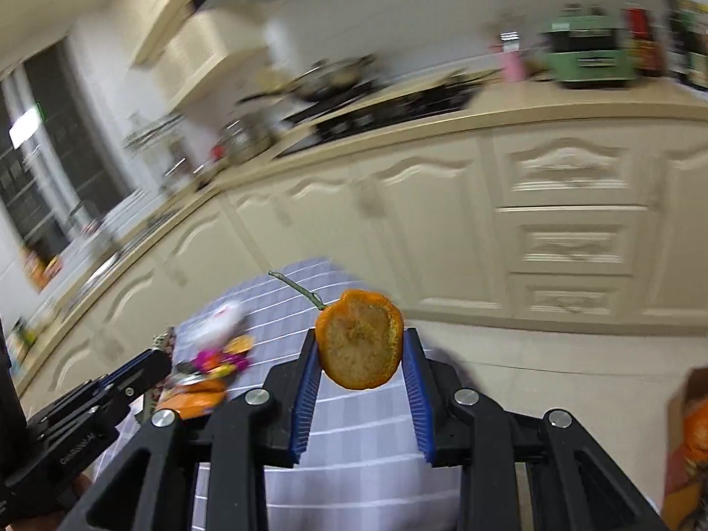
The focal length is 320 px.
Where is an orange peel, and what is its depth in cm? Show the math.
Location: (359, 345)
Edge pixels: (315, 334), (384, 296)
Size in pixels = √((384 − 315)² + (334 − 296)²) = 79 px
Physical size ≈ 3.1 cm
Distance = focal length × physical size / size in pixels = 320 × 3.1 / 79 = 12.6 cm
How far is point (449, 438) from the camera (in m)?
0.066
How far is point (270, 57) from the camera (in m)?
1.383
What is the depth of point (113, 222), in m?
1.416
